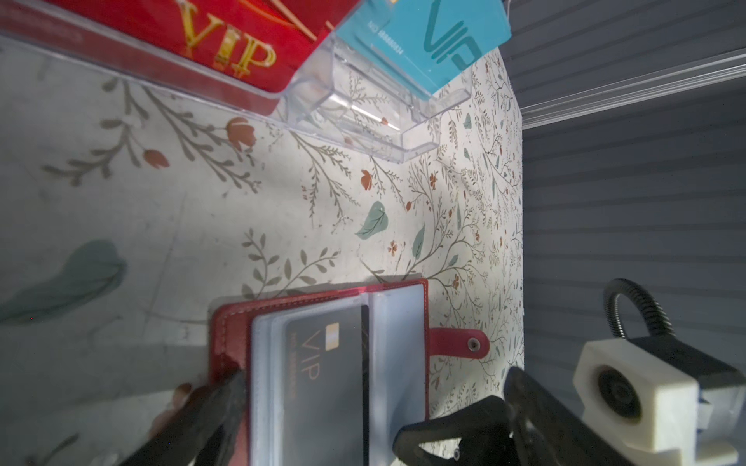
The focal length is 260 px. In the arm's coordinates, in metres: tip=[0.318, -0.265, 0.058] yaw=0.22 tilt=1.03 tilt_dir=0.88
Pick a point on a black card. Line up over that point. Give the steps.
Black card: at (326, 375)
Spot straight below the gripper: (308, 363)
Error right in the picture ≈ 0.011 m
Error up in the picture ≈ -0.009 m
Picture right, in the arm's axes = (cos(yaw), sin(yaw)) = (cos(0.22), sin(0.22)) = (0.976, 0.218)
Picture up, in the arm's axes = (-sin(yaw), cos(yaw)) = (-0.218, 0.976)
Move = error right × picture right + error up × picture up = 0.011 × (0.976, 0.218) + (-0.009) × (-0.218, 0.976) = (0.013, -0.006) m
Target = tip + move = (0.318, -0.265) + (0.013, -0.006) = (0.331, -0.271) m
Distance to move = √(0.013² + (-0.006)²) = 0.014 m
Lined up before moving (within 0.02 m)? 0.014 < 0.02, so yes
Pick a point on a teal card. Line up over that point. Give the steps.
Teal card: at (436, 36)
Spot straight below the gripper: (308, 363)
Error right in the picture ≈ 0.037 m
Error up in the picture ≈ 0.143 m
Picture right, in the arm's axes = (cos(yaw), sin(yaw)) = (cos(0.22), sin(0.22)) = (0.976, 0.218)
Picture up, in the arm's axes = (-sin(yaw), cos(yaw)) = (-0.218, 0.976)
Move = error right × picture right + error up × picture up = 0.037 × (0.976, 0.218) + 0.143 × (-0.218, 0.976) = (0.005, 0.148) m
Target = tip + move = (0.318, -0.265) + (0.005, 0.148) = (0.323, -0.117) m
Distance to move = √(0.005² + 0.148²) = 0.148 m
Lined up before moving (within 0.02 m)? 0.148 ≥ 0.02, so no
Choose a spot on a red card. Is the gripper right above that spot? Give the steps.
Red card: at (202, 36)
Spot straight below the gripper: (308, 363)
Error right in the picture ≈ -0.051 m
Error up in the picture ≈ 0.101 m
Picture right, in the arm's axes = (cos(yaw), sin(yaw)) = (cos(0.22), sin(0.22)) = (0.976, 0.218)
Picture up, in the arm's axes = (-sin(yaw), cos(yaw)) = (-0.218, 0.976)
Move = error right × picture right + error up × picture up = -0.051 × (0.976, 0.218) + 0.101 × (-0.218, 0.976) = (-0.072, 0.087) m
Target = tip + move = (0.318, -0.265) + (-0.072, 0.087) = (0.246, -0.178) m
Distance to move = √((-0.072)² + 0.087²) = 0.113 m
Lined up (within 0.02 m)? 0.113 ≥ 0.02, so no
